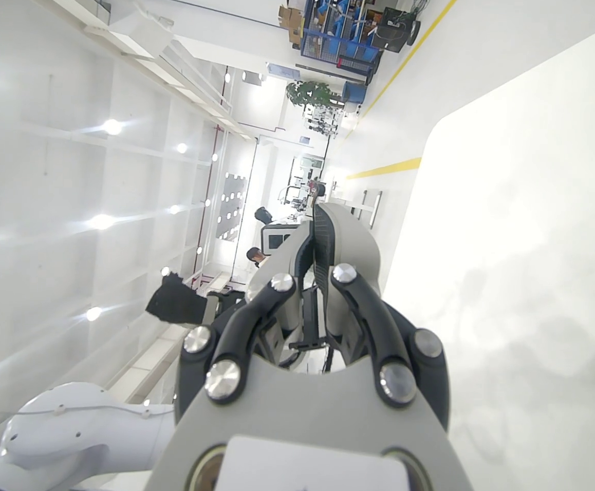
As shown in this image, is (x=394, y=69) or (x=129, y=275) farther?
(x=129, y=275)

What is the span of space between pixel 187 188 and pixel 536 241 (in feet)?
22.276

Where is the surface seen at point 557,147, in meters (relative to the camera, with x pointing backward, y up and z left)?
(-0.212, 0.103, -0.275)

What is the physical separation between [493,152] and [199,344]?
415 mm

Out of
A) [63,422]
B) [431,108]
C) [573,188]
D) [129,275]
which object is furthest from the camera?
[129,275]

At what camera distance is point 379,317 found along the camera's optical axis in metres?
0.074

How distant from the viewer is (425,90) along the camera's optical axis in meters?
1.930

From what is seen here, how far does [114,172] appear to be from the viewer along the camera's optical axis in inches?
166.34

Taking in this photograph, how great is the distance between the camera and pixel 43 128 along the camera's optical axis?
3.168 metres

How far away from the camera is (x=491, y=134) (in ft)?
0.992

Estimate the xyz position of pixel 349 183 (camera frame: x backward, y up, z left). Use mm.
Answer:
(-4250, 1226, -1009)

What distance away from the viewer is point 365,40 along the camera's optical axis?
3.338m

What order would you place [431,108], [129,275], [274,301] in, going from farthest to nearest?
[129,275] → [431,108] → [274,301]

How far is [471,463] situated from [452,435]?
0.031 metres

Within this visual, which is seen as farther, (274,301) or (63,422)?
(63,422)

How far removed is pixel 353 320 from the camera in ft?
0.274

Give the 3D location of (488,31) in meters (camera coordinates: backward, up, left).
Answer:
(-1.230, 1.378, -1.228)

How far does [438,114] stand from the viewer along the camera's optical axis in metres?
1.657

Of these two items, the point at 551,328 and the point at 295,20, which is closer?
the point at 551,328

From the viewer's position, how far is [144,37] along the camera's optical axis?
3.247 meters

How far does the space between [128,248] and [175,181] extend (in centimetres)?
184.8

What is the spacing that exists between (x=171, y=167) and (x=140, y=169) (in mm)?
831

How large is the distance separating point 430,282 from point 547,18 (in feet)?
5.026
